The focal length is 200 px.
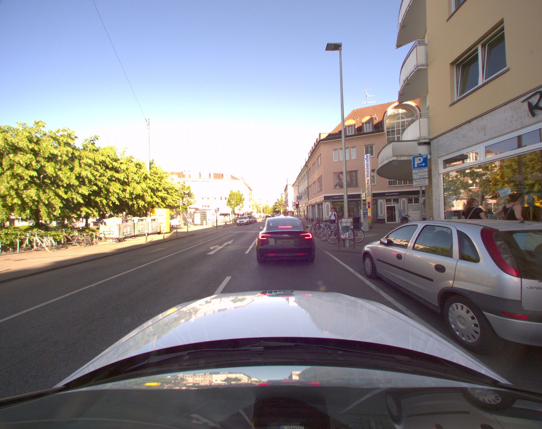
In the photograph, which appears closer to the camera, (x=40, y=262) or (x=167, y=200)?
(x=40, y=262)

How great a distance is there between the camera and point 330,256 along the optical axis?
7186 mm

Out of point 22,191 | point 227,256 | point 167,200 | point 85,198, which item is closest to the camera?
point 227,256

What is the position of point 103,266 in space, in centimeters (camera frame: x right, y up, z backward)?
(-585, -180, -692)

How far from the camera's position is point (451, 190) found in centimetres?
813

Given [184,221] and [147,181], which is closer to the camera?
[147,181]

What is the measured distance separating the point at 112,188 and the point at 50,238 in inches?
198

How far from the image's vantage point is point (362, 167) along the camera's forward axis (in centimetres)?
2565

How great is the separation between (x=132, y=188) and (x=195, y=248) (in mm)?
10387

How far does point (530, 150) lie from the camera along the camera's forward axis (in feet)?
17.3

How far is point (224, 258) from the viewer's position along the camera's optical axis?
23.8ft

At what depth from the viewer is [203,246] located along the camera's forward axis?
10.6m

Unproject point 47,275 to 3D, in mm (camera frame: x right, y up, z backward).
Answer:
(-6996, -1887, -6246)

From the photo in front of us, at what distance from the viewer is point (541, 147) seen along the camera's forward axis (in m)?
5.06

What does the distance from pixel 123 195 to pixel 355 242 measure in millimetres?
16120

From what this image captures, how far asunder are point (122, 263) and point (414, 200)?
90.5 feet

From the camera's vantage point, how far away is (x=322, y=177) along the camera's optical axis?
28.2m

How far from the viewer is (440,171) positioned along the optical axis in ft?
26.7

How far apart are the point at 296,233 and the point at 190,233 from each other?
17.2 metres

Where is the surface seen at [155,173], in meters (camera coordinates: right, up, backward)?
(-11.74, 3.90, -19.97)

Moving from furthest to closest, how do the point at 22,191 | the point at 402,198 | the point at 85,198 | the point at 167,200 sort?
the point at 402,198 → the point at 167,200 → the point at 85,198 → the point at 22,191

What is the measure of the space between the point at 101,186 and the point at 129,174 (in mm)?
3145

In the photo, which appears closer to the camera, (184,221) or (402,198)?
(402,198)
